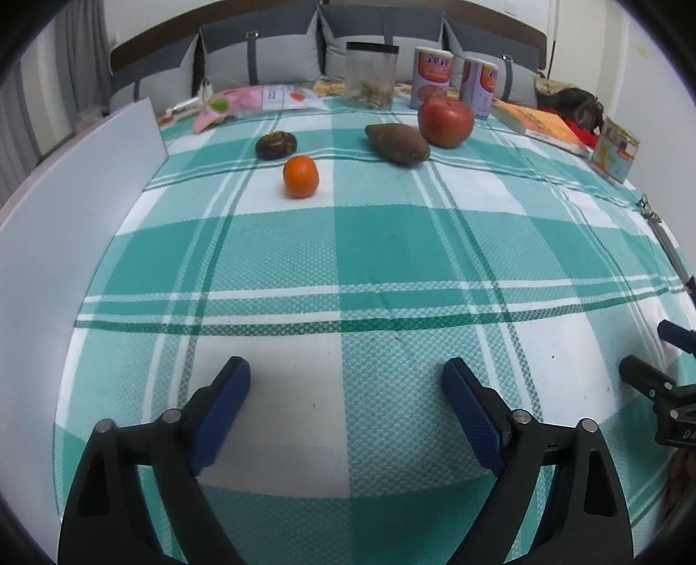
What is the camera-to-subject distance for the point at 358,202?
0.631 feet

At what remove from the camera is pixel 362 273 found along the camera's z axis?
15.0 centimetres

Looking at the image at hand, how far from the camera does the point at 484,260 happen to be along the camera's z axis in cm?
15.7

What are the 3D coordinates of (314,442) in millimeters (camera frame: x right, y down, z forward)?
(-12, 63, 97)

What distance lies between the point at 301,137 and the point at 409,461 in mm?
319

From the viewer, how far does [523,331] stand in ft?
0.411

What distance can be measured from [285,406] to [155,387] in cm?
7.2

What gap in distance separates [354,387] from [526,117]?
57.7 cm

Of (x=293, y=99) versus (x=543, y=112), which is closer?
(x=293, y=99)

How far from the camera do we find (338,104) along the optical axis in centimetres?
37.1

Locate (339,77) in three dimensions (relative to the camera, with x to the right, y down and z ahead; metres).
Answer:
(-0.021, -0.906, 0.900)

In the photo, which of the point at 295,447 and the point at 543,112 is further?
the point at 543,112

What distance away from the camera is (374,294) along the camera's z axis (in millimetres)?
142

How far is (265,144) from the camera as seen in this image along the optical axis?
23.4 cm

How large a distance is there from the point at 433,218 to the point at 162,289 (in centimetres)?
19.2

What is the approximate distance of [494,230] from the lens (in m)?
0.177

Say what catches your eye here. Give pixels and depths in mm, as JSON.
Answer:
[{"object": "brown oblong fruit", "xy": [397, 142], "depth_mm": 212}, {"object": "red apple", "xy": [445, 121], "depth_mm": 235}, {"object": "dark round fruit", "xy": [275, 144], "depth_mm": 234}]
